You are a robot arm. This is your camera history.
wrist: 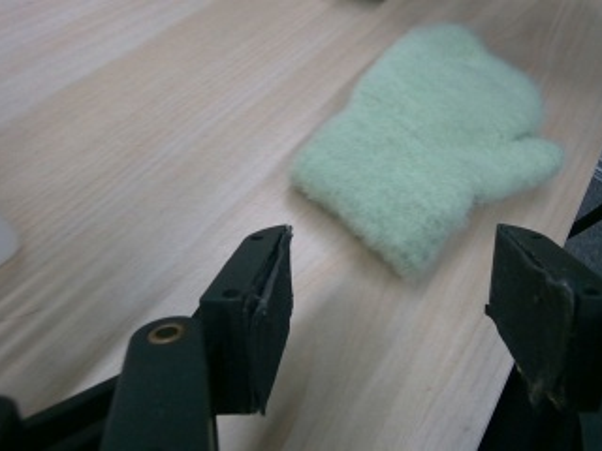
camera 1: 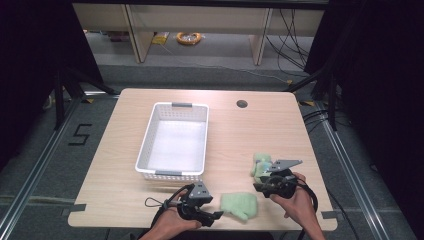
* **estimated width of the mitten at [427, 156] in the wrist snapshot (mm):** 65
